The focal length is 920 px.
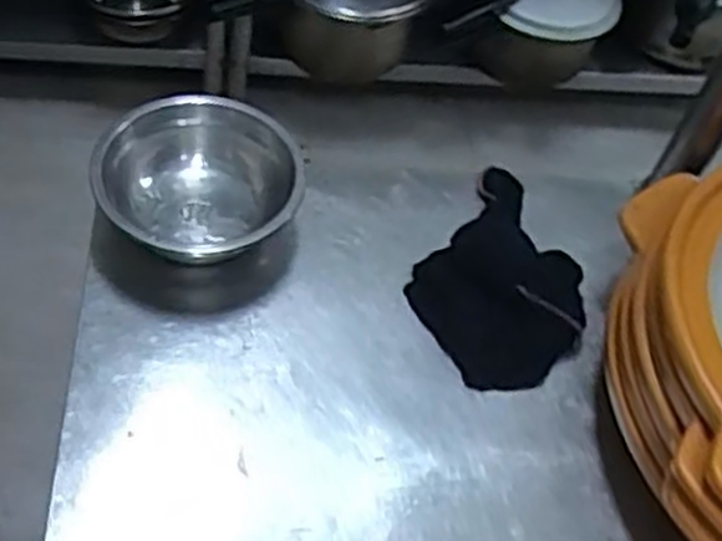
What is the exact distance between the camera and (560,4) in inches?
72.91

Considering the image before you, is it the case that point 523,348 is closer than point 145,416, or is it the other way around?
point 145,416

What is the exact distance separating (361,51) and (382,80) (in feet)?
0.36

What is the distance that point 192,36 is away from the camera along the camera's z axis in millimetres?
1807

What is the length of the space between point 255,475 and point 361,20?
1.25m

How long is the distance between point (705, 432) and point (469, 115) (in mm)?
1556

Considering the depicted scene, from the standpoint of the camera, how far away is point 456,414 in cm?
73.0

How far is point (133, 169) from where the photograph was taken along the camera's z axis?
750mm

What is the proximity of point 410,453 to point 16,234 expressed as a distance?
124.5 cm

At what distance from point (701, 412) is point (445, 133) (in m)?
1.57

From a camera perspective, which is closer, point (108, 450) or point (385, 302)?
point (108, 450)

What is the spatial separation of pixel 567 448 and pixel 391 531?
0.15 metres

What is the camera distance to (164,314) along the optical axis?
733mm

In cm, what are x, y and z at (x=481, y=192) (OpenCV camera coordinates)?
(10.3, -7.4, 85.6)

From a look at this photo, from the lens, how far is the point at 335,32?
1.80 meters

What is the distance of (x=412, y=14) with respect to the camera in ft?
5.79

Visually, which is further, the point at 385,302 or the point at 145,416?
the point at 385,302

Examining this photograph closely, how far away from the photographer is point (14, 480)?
144.2cm

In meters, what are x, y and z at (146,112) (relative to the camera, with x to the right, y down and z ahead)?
(-0.189, -0.139, 0.776)

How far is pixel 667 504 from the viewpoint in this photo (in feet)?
2.01

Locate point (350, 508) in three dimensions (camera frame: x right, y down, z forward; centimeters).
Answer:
(-1.2, 16.5, 67.4)
